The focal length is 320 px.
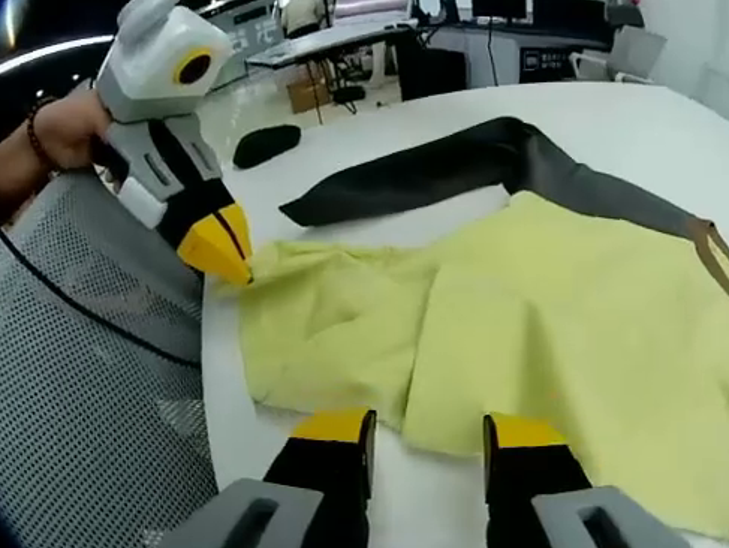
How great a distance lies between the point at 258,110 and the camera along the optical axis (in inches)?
131.26

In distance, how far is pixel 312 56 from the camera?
39.6 centimetres

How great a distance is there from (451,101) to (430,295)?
0.384 m

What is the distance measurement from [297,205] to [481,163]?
15.6 centimetres

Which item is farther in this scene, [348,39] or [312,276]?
[348,39]

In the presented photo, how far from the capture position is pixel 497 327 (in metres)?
0.145

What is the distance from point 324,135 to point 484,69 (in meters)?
1.995

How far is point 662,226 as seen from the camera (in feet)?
0.546

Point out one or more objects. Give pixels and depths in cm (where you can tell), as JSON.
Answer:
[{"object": "shirt", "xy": [554, 330]}, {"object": "bare table", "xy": [419, 539], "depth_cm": 9.5}, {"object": "grey mesh chair", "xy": [60, 390]}]

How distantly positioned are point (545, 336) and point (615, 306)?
6.0 cm

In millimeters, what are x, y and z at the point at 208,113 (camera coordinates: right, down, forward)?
(-2417, -2305, 3835)

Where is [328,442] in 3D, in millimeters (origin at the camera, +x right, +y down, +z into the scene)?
(-13, 52, 88)

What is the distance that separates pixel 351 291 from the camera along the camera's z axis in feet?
0.615

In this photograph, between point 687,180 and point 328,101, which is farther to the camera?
point 328,101

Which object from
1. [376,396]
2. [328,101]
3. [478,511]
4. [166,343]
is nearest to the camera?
[478,511]

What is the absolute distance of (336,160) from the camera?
0.334 m

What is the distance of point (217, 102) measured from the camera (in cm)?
408.6

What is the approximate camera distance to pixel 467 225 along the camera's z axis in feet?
0.660
